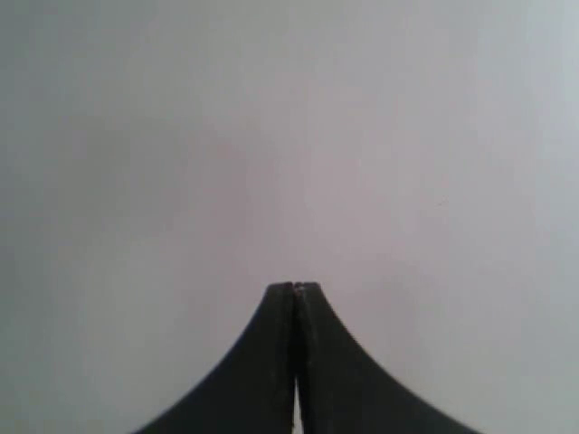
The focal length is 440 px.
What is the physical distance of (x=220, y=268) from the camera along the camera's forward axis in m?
0.679

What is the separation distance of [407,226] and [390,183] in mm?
75

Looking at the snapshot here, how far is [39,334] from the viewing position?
64.0 cm

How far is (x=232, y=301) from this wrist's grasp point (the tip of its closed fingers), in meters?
0.585

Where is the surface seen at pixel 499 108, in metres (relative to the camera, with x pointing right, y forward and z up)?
(0.344, 0.728, 0.143)

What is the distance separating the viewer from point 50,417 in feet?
2.116

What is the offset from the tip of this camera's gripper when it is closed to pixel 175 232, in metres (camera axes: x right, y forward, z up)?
(-0.170, 0.546, -0.022)

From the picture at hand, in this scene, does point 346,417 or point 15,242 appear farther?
point 15,242

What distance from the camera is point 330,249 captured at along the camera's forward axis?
2.322ft

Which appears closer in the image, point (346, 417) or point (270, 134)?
point (346, 417)

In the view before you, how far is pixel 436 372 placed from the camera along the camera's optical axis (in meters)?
0.734

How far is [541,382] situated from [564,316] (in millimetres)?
119

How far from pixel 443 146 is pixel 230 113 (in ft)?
1.133

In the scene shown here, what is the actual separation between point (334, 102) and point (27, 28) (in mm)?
453

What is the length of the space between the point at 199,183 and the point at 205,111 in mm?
110

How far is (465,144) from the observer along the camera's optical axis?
72.6cm

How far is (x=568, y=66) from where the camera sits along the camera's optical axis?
73.8 centimetres

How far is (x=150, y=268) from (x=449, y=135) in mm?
510

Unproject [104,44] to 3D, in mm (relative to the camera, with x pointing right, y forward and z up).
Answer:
(-263, 645, 219)

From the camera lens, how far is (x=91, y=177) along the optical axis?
2.127 feet

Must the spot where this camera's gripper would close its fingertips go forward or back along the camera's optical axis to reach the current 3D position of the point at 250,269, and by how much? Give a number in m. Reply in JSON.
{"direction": "forward", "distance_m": 0.567}

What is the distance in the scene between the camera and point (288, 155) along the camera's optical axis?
694 millimetres

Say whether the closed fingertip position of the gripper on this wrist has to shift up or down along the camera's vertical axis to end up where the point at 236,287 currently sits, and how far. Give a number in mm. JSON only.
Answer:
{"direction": "down", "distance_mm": 107}

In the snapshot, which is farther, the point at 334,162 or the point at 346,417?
the point at 334,162

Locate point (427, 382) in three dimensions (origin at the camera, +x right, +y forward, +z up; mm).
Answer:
(228, 733, -302)
